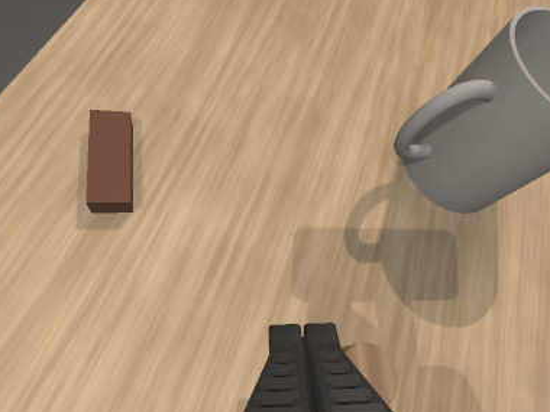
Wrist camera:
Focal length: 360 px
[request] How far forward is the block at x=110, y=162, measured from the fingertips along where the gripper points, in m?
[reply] Roughly 0.117 m ahead of the tips.
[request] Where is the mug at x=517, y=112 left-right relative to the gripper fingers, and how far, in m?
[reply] Approximately 0.122 m right.
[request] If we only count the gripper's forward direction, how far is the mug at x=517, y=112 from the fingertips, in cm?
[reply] That'd be 11.4 cm.
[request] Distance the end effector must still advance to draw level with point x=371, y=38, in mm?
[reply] Approximately 276 mm.
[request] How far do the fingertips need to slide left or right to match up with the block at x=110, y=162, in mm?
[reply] 95 mm left, approximately.
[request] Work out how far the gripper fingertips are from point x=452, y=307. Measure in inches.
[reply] Distance is 6.5 in.
